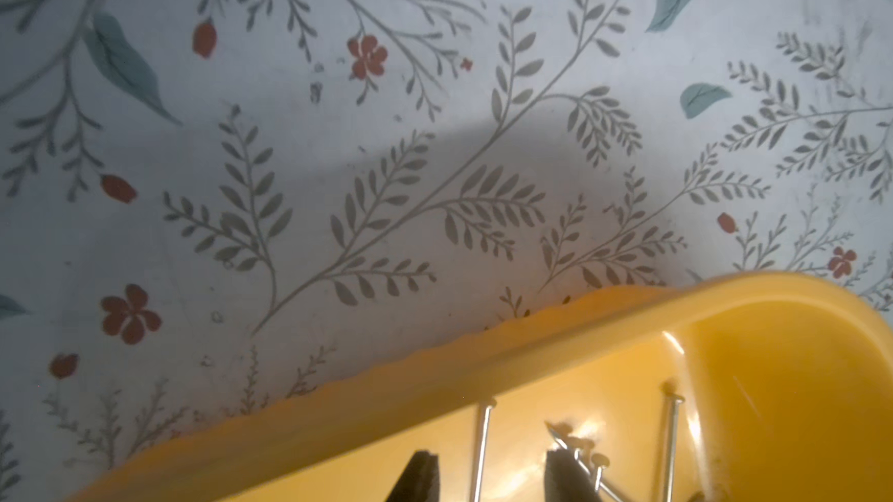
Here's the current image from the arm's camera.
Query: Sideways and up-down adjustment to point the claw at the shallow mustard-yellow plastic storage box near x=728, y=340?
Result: right: 84 mm; up: 15 mm
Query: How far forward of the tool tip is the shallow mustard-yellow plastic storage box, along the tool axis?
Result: 34 mm
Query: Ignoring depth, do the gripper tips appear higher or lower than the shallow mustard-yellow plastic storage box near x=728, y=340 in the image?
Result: lower
